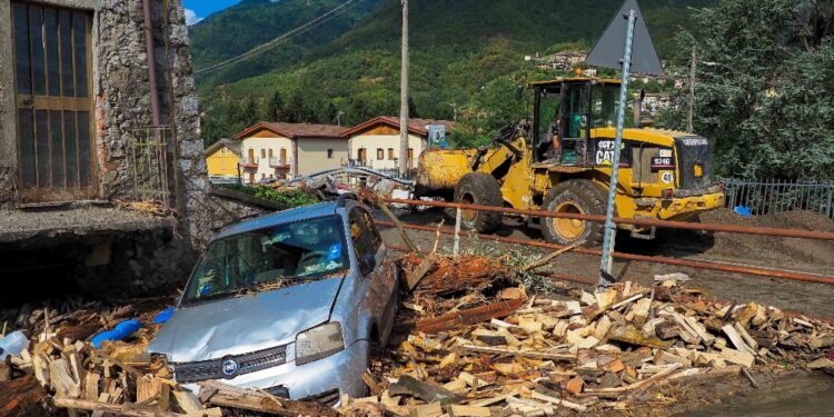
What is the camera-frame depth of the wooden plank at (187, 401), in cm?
484.4
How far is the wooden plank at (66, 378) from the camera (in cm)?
519.9
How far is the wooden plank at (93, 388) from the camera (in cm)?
509.8
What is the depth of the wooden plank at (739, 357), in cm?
610.2
